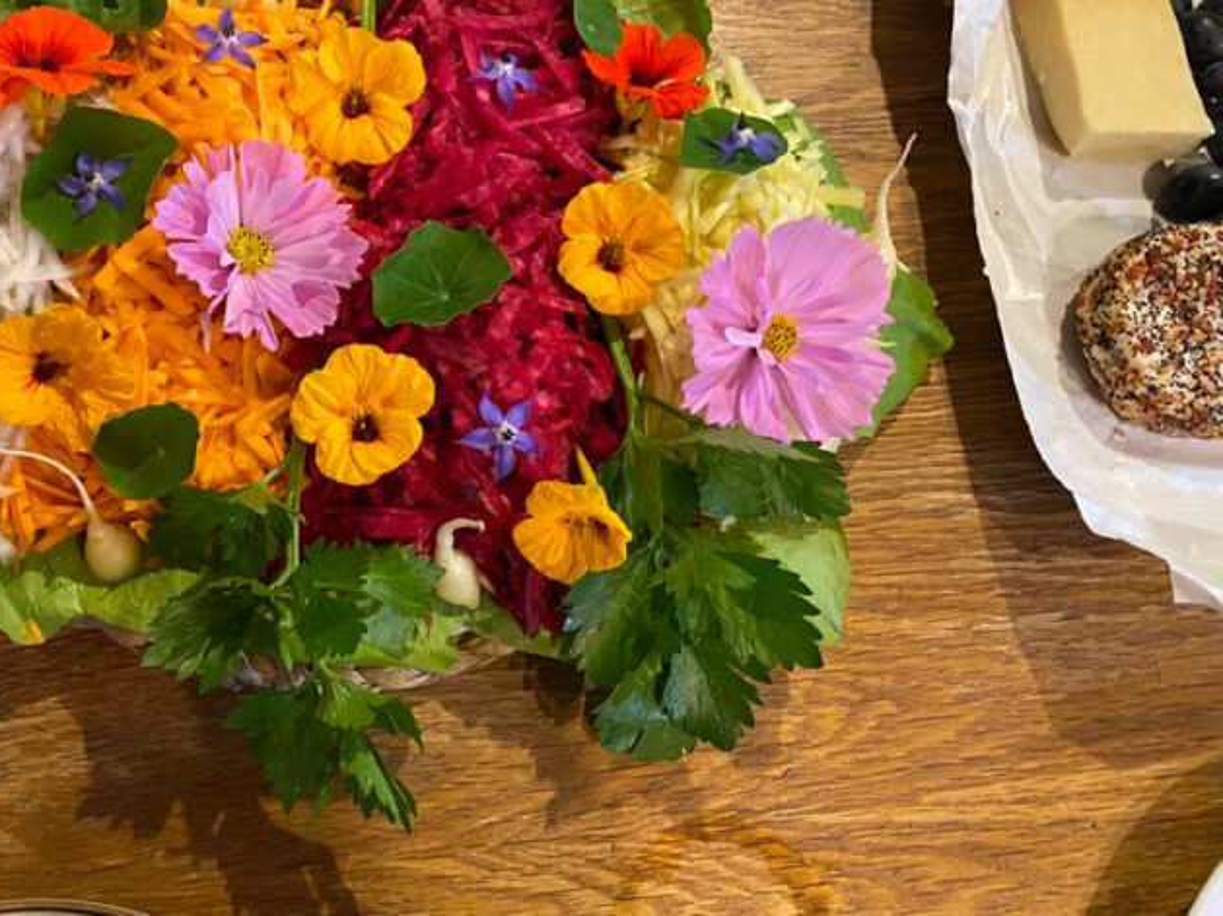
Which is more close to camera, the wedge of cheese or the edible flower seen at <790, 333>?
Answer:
The edible flower
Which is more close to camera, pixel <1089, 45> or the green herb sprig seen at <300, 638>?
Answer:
The green herb sprig seen at <300, 638>
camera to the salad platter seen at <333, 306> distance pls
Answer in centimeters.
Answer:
About 65 centimetres
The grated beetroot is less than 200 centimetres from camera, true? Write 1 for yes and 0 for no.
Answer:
1
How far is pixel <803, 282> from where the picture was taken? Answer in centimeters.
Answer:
About 64 centimetres
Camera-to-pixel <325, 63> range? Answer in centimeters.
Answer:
About 69 centimetres
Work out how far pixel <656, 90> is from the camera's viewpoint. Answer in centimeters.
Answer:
About 69 centimetres
